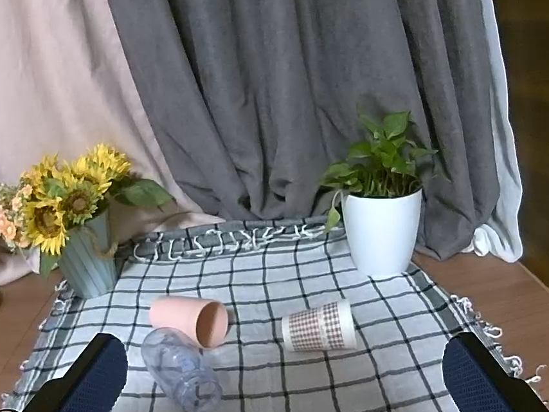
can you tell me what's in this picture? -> a checked blanket on a wooden floor with two cups and a clear plastic bottle lying on it, plus a vase of flowers and a potted plant in front of curtains.
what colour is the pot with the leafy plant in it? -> white
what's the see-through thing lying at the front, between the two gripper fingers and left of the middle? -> a clear plastic bottle
What is the length of the patterned paper cup @ (319, 326) at its widest or tallest, whichever is longer in millimeters? -> ~96 mm
